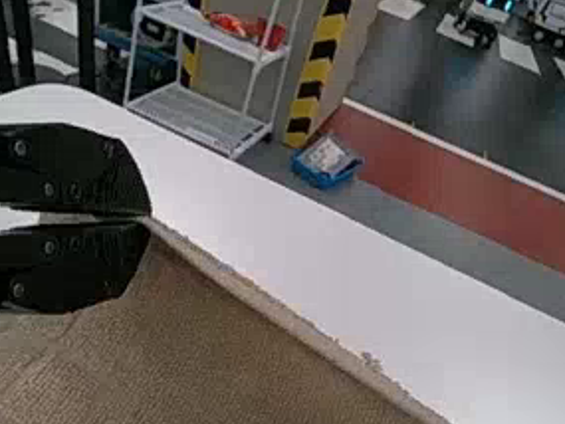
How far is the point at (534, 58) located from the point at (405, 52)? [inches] 121 in
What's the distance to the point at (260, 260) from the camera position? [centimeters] 32 cm
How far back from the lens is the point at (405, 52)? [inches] 173 in
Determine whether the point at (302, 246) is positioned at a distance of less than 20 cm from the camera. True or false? false
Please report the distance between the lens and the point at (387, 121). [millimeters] 2780 mm
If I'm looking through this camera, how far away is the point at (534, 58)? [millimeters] 6181 mm
